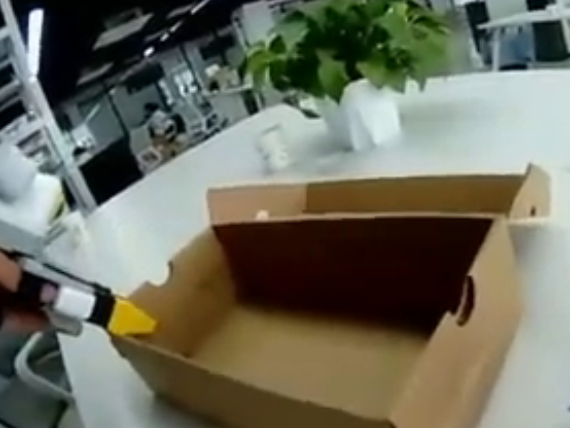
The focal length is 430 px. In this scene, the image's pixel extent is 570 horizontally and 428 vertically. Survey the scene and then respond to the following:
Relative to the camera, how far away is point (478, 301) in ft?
0.660

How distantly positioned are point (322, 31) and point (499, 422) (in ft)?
2.087

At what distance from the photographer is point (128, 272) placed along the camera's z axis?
0.722 metres

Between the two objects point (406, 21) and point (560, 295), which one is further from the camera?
point (406, 21)

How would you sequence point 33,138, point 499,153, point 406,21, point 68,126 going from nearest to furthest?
point 499,153, point 406,21, point 33,138, point 68,126

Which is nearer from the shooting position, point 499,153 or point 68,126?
point 499,153

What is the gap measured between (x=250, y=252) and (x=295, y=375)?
14.1 cm

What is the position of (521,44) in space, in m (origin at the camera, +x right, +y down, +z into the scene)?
(2.126, -1.699, 3.443)

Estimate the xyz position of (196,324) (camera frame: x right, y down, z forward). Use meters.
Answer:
(-0.089, 0.105, 0.410)

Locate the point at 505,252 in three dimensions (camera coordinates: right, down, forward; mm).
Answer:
(131, 20, 235)

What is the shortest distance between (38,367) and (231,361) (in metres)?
1.058

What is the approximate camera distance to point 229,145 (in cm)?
146.4

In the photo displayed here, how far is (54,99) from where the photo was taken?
18.505 feet

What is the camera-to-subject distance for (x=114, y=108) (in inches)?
238.07

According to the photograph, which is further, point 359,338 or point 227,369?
point 227,369

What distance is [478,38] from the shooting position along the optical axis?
4.793 metres

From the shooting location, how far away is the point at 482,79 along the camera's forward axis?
104.9cm

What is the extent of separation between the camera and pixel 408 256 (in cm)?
30.3

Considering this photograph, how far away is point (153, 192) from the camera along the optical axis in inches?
51.44

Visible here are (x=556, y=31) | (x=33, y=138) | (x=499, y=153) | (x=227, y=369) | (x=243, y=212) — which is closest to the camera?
(x=227, y=369)

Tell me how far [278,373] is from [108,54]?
6.607 meters

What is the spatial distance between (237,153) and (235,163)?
0.132 meters

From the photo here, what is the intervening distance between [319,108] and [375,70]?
0.161m
